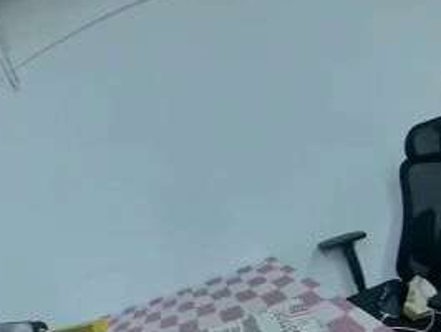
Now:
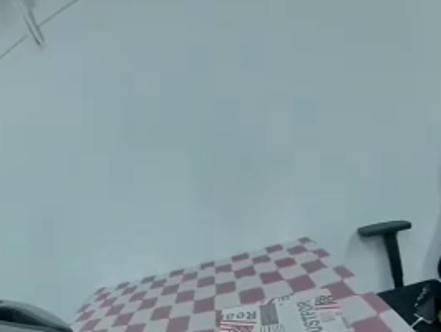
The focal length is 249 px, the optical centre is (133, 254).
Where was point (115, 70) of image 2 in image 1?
[88, 114]
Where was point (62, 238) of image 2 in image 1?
[40, 276]
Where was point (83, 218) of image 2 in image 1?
[62, 255]
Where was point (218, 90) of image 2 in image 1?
[183, 131]
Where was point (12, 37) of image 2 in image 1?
out of view
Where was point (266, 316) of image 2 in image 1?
[248, 328]
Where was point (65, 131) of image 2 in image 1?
[41, 172]
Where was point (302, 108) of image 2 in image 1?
[259, 142]
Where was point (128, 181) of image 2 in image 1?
[104, 218]
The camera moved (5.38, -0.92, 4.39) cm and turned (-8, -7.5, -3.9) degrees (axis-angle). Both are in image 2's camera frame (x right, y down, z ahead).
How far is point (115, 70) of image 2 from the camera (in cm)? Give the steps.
Same point in image 1: (88, 114)
Lens distortion: too large to triangulate
Depth ≈ 93.5 cm
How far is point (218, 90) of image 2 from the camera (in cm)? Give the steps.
Same point in image 1: (183, 131)
Lens distortion: too large to triangulate
Depth ≈ 84.6 cm
